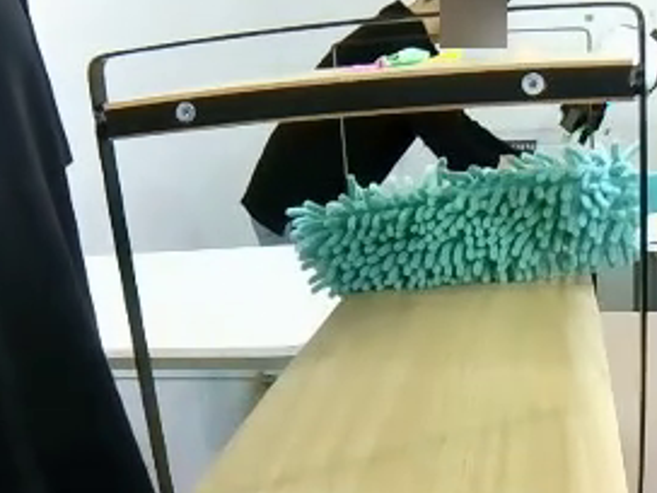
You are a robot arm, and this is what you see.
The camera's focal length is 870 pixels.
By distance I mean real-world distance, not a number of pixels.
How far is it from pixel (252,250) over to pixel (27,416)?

114.8 centimetres

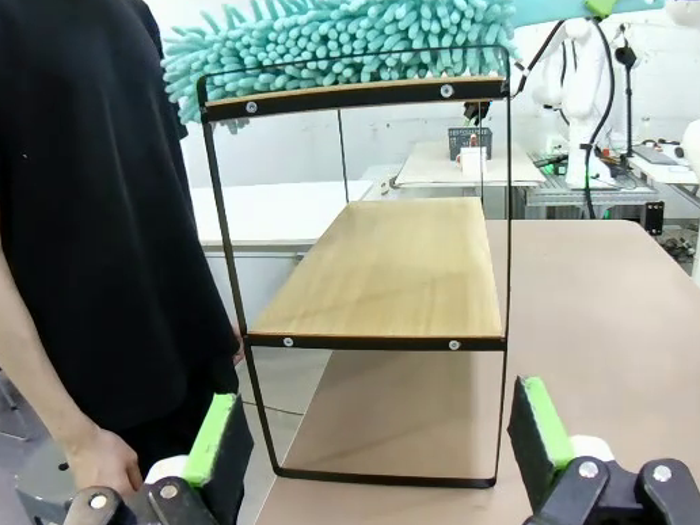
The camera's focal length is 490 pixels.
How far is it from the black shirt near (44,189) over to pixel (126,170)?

13.2 centimetres

